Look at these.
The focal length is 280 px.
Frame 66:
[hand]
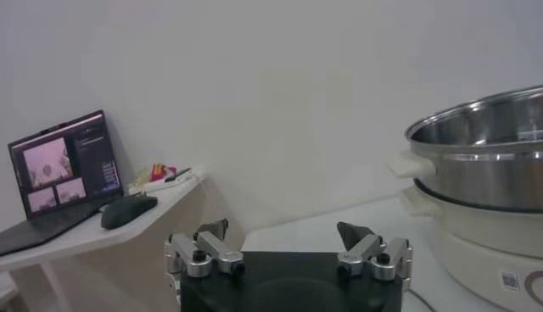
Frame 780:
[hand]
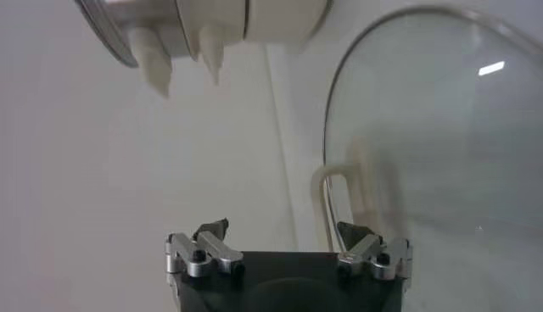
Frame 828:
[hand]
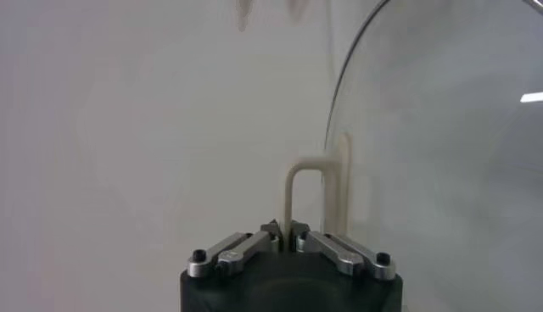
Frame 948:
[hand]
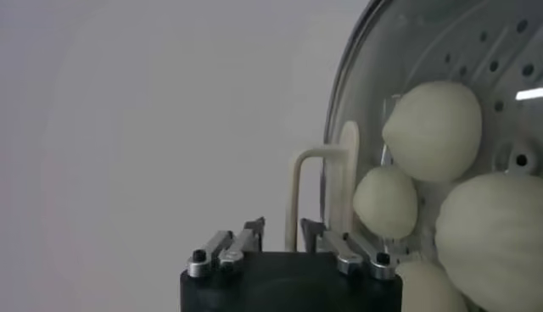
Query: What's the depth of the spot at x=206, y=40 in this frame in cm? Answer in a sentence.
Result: The photo places the spot at x=206, y=40 at a depth of 47.8 cm.
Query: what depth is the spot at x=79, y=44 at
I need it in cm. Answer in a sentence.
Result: From the lens, the spot at x=79, y=44 is about 49.5 cm away.
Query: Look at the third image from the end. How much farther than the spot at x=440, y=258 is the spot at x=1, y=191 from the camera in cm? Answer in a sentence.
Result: Taking the spot at x=440, y=258 as the reference, the spot at x=1, y=191 is farther away by 34.4 cm.
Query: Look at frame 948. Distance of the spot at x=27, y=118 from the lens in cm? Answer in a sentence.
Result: The camera is separated from the spot at x=27, y=118 by 51.1 cm.
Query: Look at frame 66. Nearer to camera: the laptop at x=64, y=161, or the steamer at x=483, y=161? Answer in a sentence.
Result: Between the laptop at x=64, y=161 and the steamer at x=483, y=161, the lens is nearest to the steamer.
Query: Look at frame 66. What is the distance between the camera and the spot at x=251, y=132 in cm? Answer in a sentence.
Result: Measured from the camera, the spot at x=251, y=132 is 74.4 cm away.
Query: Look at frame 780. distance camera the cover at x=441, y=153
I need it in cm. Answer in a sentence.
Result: The distance from the camera to the cover at x=441, y=153 comes out to 18.0 cm.
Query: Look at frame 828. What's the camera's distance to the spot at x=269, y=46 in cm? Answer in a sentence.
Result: The spot at x=269, y=46 appears at a camera distance of 57.9 cm.
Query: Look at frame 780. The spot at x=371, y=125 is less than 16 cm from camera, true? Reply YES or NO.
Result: NO
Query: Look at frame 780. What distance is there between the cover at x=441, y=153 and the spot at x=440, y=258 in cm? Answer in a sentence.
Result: The cover at x=441, y=153 and the spot at x=440, y=258 sit about 7.9 cm from each other.
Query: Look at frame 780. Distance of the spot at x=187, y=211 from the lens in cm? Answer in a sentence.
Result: The spot at x=187, y=211 is at a depth of 59.7 cm.
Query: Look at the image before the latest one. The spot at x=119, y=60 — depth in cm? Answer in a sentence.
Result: The spot at x=119, y=60 appears at a camera distance of 57.2 cm.
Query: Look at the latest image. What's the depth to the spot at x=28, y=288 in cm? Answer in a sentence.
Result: The spot at x=28, y=288 is at a depth of 51.8 cm.
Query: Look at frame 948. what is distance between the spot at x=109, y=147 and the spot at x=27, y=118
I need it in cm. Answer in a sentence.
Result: Measured in 3D, the distance from the spot at x=109, y=147 to the spot at x=27, y=118 is 16.5 cm.
